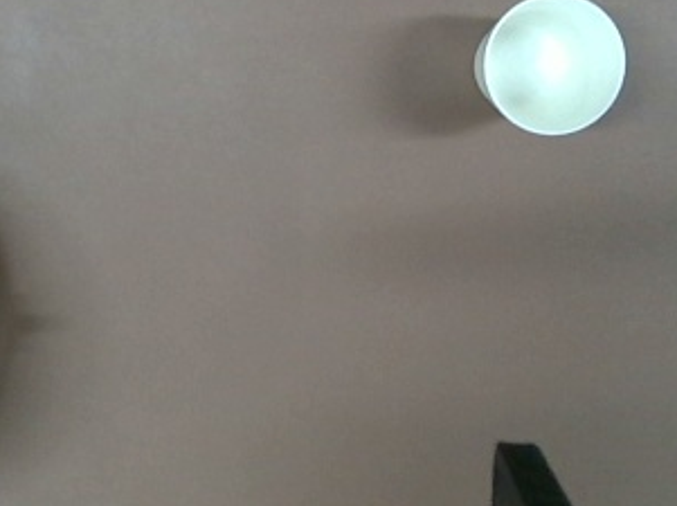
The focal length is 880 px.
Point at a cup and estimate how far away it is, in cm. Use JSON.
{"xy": [549, 61], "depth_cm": 50.9}
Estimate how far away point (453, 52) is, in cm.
55.8
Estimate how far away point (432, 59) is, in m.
0.558
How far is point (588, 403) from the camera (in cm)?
57.7
